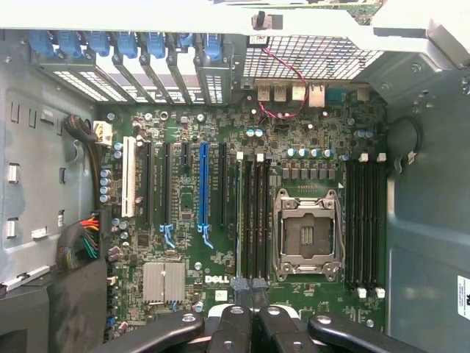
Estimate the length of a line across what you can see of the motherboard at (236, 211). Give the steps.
Actual size ≈ 30.7 cm
Edges: (111, 211), (383, 211)
Apparent size = 383 − 111 = 272 px
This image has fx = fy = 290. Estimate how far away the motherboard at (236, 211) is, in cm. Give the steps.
Depth = focal length × actual size / apparent size = 290 × 30.7 / 272 = 32.7 cm
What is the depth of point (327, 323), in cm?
8.8
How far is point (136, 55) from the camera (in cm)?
21.3
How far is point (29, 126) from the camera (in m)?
0.218
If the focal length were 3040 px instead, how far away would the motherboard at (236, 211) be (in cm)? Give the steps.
Depth = focal length × actual size / apparent size = 3040 × 30.7 / 272 = 343.1 cm
